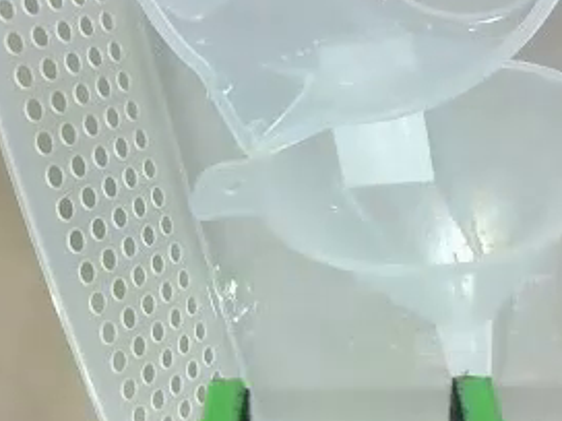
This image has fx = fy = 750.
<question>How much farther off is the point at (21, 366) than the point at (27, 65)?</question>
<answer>15.8 centimetres.</answer>
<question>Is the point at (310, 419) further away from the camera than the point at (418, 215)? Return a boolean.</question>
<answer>True</answer>
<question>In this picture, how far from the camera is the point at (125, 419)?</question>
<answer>27.0 centimetres.</answer>
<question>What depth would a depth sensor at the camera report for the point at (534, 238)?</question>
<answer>25.4 centimetres.</answer>
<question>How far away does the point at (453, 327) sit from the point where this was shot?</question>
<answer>27.9 centimetres.</answer>
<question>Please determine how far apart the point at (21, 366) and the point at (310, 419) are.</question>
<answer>18.0 centimetres.</answer>
